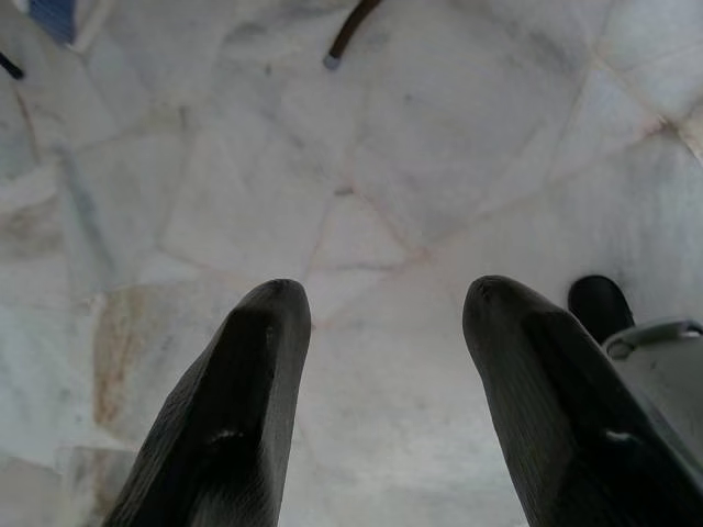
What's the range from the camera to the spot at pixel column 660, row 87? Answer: 60.9 centimetres
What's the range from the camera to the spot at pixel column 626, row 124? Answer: 61.8 centimetres
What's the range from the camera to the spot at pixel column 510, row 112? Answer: 66.7 centimetres
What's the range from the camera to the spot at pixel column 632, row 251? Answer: 60.4 centimetres
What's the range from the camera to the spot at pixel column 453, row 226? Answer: 68.4 centimetres
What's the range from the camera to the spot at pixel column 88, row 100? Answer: 94.9 centimetres
